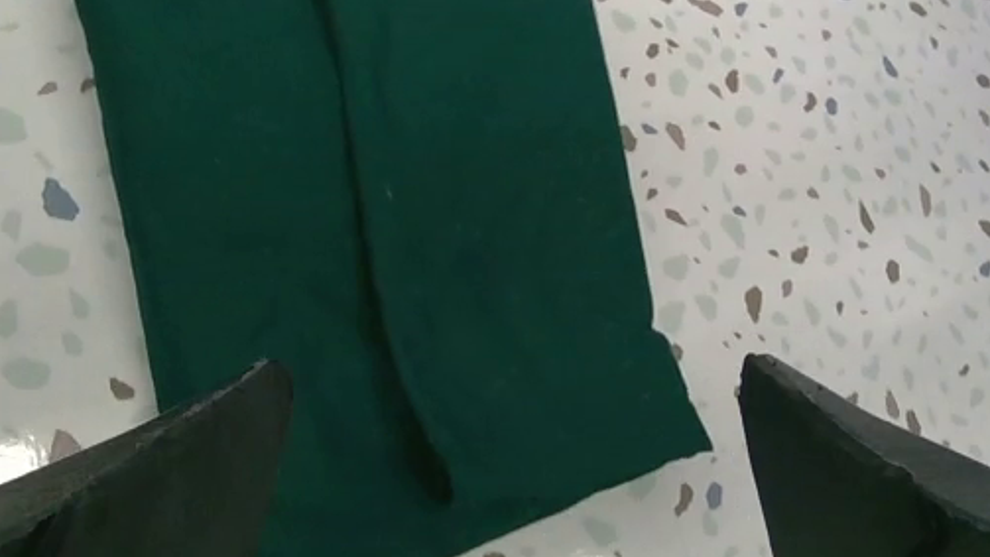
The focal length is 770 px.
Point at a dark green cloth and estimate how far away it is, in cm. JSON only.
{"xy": [481, 369], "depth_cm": 39.9}
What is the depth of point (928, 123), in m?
0.649
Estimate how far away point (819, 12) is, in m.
0.625
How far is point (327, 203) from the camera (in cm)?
38.4
